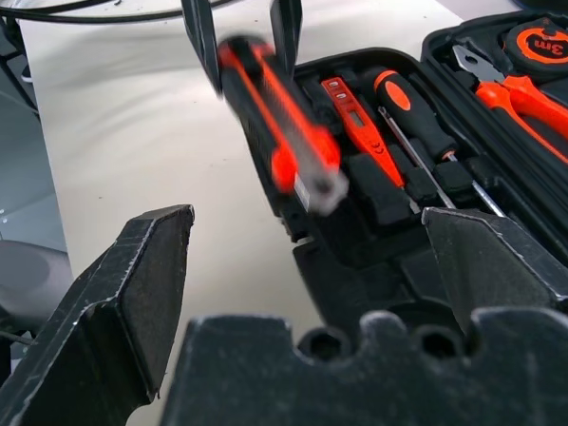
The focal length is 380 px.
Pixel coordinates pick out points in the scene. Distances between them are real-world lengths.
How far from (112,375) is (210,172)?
0.665 ft

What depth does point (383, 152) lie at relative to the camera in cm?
23.6

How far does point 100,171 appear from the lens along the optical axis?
0.26 meters

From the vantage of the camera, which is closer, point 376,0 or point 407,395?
point 407,395

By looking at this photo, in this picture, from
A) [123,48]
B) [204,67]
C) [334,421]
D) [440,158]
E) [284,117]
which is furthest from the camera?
[123,48]

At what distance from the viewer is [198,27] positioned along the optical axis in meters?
0.19

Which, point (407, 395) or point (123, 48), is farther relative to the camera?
point (123, 48)

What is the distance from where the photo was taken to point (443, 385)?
1.69 inches

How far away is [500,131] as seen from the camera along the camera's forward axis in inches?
9.12

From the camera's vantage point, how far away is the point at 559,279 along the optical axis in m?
0.06

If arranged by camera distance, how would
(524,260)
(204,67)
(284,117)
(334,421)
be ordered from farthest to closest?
(204,67)
(284,117)
(524,260)
(334,421)

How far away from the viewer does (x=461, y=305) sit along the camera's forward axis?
0.09 meters

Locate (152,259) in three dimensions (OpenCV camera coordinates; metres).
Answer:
(-0.025, 0.009, 0.071)

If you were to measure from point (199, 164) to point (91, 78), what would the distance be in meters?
0.14

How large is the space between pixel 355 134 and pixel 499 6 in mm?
248

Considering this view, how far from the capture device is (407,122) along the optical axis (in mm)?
251

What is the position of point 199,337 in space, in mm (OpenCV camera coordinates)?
(-11, 16, 50)

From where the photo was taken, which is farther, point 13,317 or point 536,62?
point 13,317

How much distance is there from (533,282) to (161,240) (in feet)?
0.22

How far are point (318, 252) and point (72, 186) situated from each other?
174mm

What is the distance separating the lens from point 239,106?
0.18 metres

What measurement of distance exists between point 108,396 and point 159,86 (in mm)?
290

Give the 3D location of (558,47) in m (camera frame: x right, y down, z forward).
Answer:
(0.204, -0.124, 0.275)
